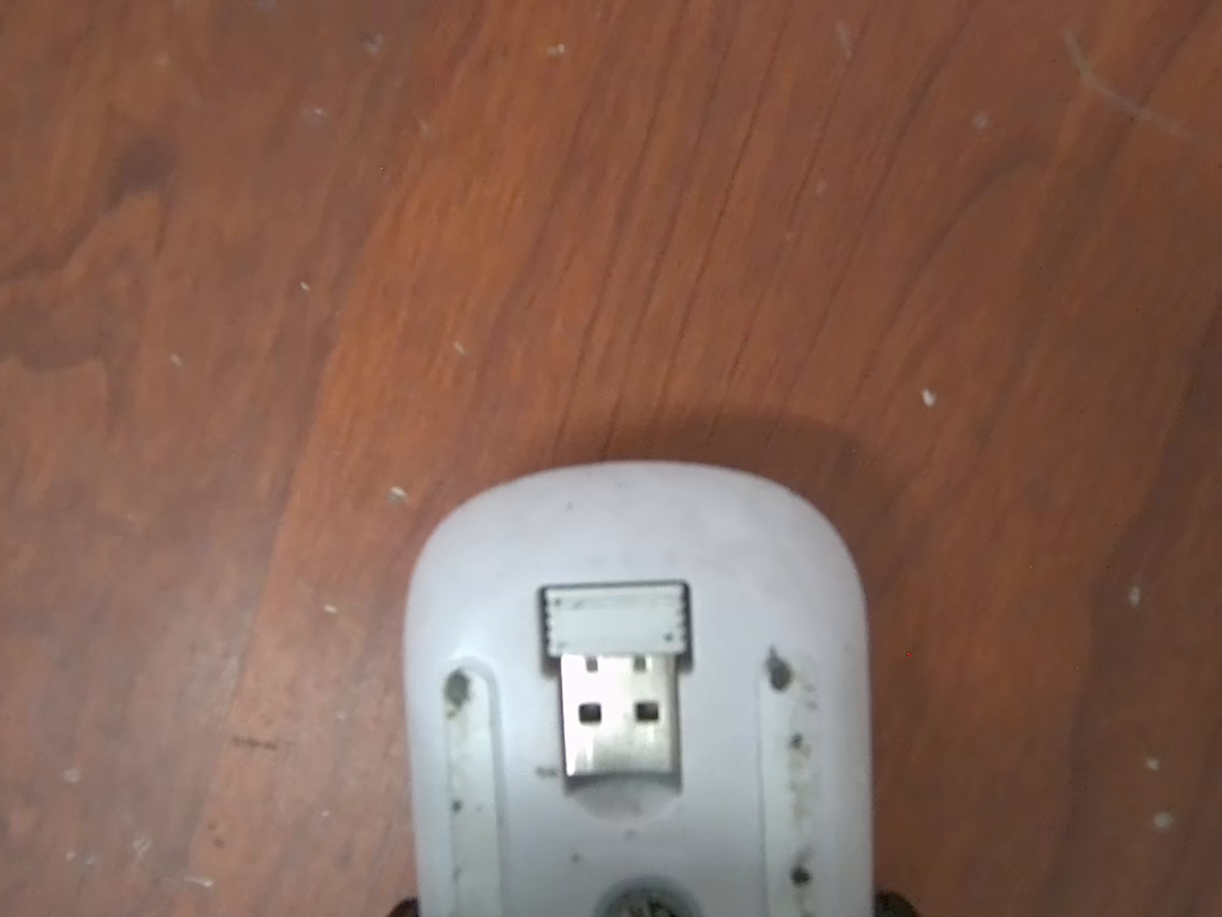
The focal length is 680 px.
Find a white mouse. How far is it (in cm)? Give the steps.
Location: (643, 839)
Endpoints: (414, 819), (870, 814)
Span in the image = sqrt((870 - 414)^2 + (819 - 814)^2) = 456 px
Real span ≈ 5.0 cm
Depth = focal length * real span / span in the image = 680 * 5.0 / 456 = 7.5 cm
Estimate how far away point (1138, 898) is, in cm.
10.0
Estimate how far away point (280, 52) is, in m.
0.092
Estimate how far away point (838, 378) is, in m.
0.094
